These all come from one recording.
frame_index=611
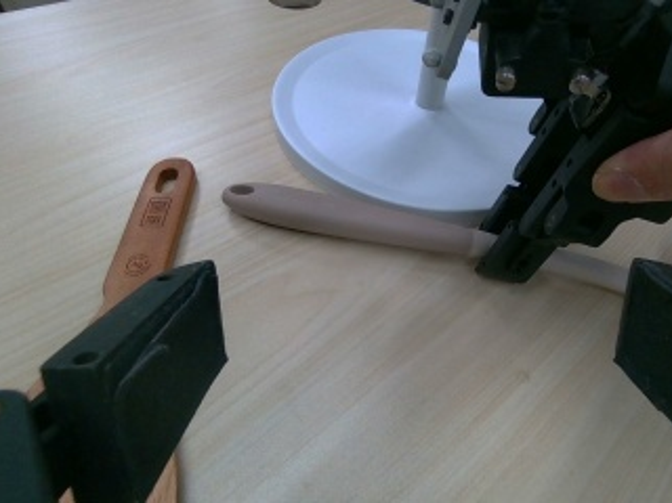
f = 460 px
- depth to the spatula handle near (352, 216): 9.0 inches
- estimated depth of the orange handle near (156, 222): 9.1 inches
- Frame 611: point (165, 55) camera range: 13.7 inches
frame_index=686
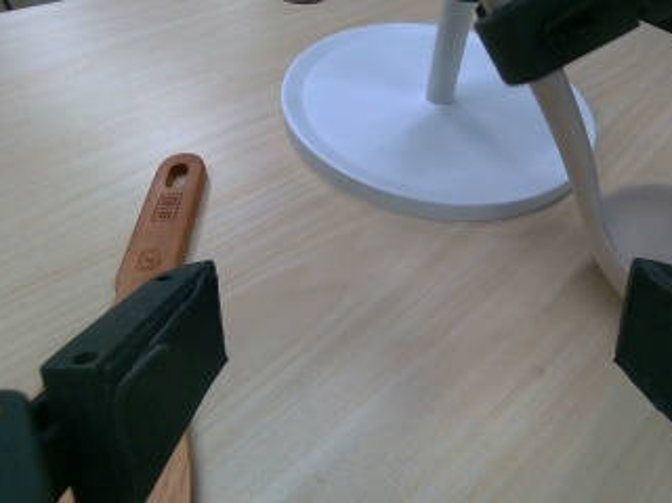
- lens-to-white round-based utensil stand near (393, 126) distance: 11.0 inches
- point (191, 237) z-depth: 9.2 inches
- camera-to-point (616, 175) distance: 10.7 inches
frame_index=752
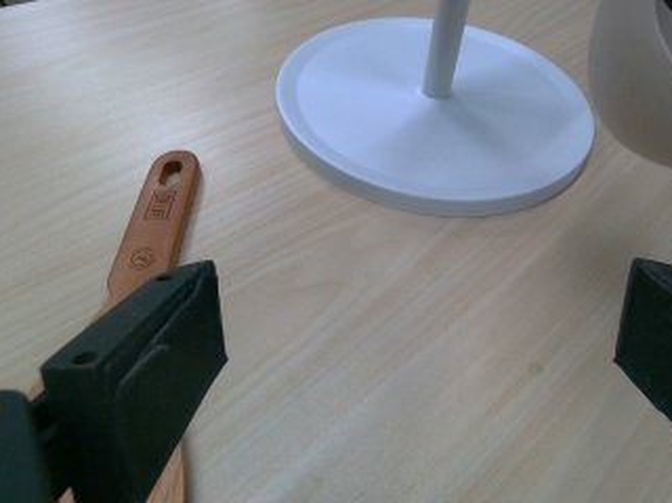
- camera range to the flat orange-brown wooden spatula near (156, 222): 8.8 inches
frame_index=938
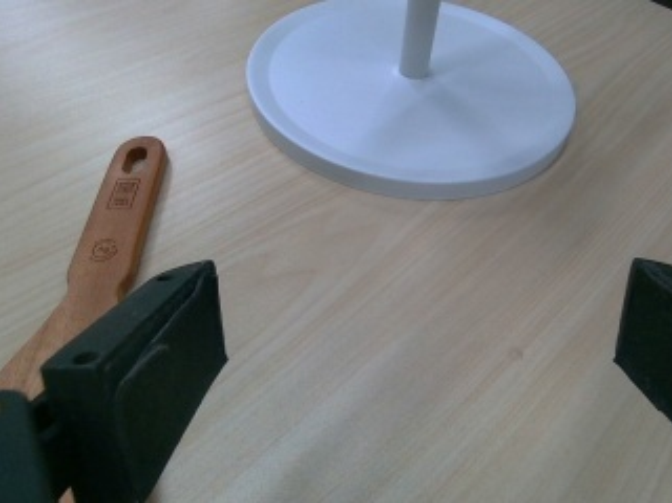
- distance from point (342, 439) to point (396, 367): 1.3 inches
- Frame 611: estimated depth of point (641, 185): 5.2 inches
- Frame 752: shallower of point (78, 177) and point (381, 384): Point (381, 384)
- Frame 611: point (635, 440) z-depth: 6.9 inches
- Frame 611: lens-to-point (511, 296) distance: 8.6 inches
